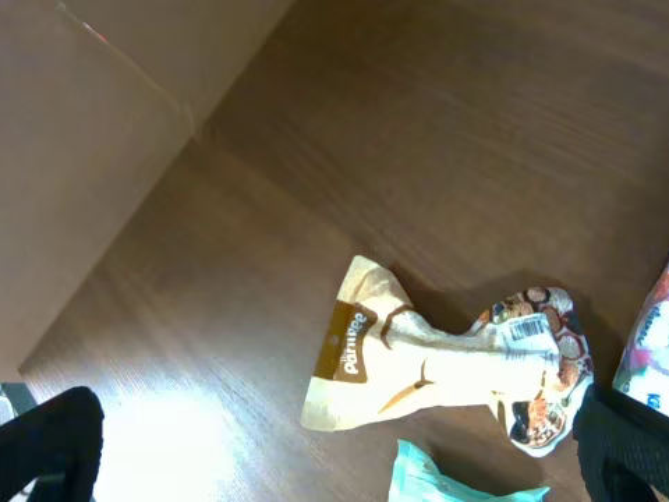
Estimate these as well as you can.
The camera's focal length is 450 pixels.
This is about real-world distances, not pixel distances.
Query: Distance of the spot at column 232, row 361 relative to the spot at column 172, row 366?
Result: Looks like 7.7cm.
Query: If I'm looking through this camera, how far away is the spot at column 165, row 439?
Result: Depth: 47.2cm.
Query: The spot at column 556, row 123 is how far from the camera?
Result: 40.5cm, roughly.
